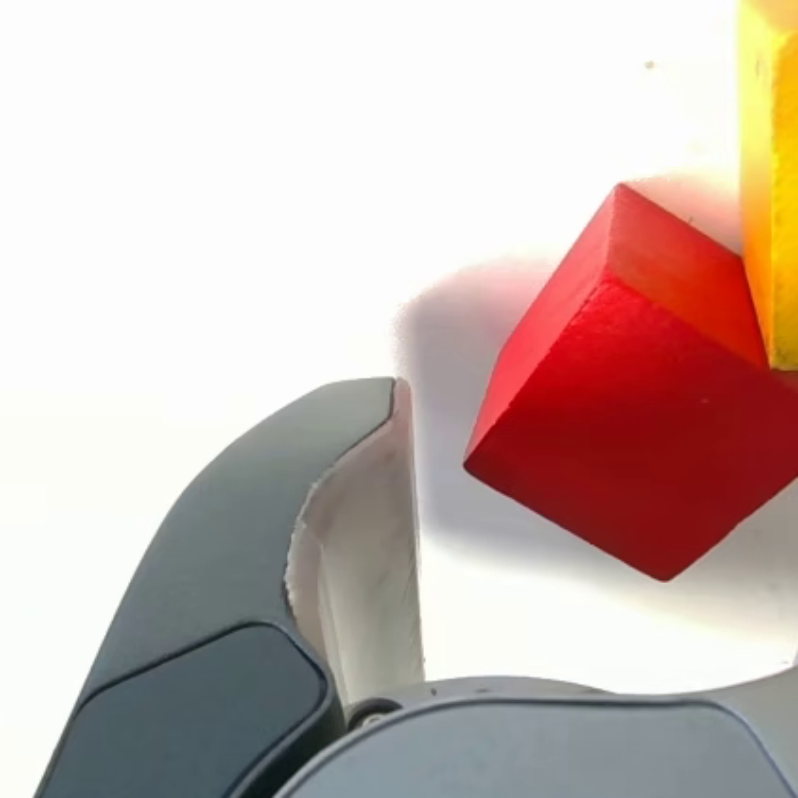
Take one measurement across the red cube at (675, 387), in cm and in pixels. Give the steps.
True size ≈ 4.5 cm
Endpoints: (575, 532), (746, 285)
Size in the image = √((746 - 575)² + (532 - 285)²) = 300 px
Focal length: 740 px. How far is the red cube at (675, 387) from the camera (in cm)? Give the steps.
Distance = focal length × true size / size in the image = 740 × 4.5 / 300 = 11.1 cm
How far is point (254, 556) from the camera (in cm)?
8.2
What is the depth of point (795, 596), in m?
0.16
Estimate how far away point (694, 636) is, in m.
0.18
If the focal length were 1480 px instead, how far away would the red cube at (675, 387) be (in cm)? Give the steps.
Distance = focal length × true size / size in the image = 1480 × 4.5 / 300 = 22.2 cm
